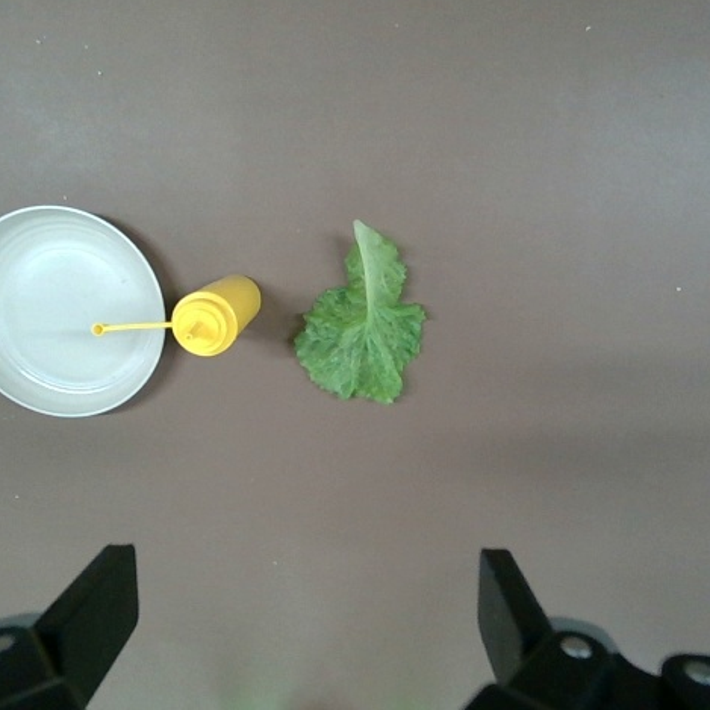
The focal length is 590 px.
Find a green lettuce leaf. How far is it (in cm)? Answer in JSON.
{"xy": [356, 345], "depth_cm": 55.0}
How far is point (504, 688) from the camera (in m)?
0.089
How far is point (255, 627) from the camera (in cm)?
63.5
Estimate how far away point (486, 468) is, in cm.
59.1
